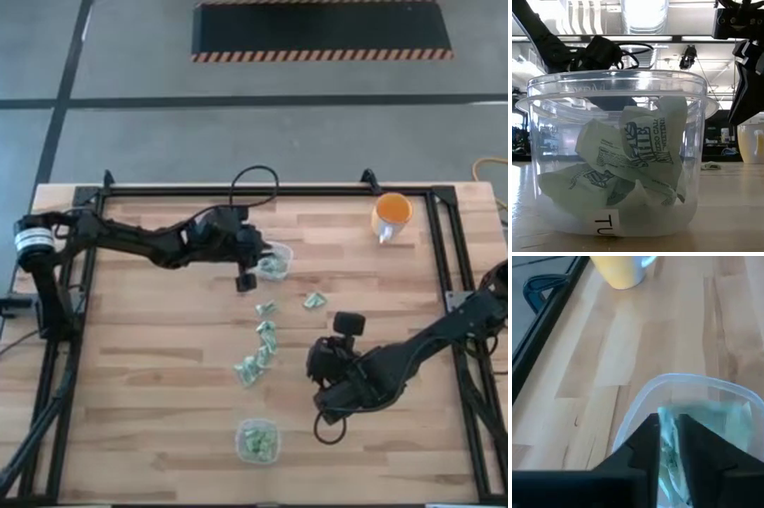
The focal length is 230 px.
> How far in front of the end effector tip, along its axis, is the bin at pixel (758, 413)? Roughly is fine. Spell it out.
seven centimetres
> For the next grasp on the bin at pixel (758, 413), shift left or shift right?
right
